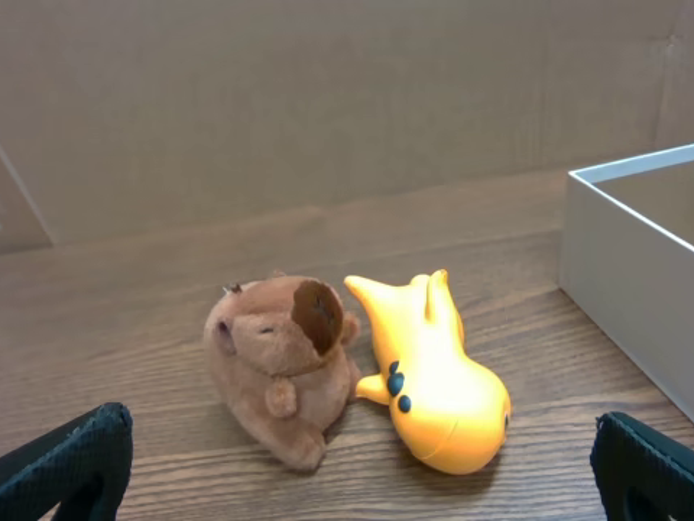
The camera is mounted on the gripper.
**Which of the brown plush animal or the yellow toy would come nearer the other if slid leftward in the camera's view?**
the yellow toy

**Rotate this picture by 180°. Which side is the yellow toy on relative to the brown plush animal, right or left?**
left

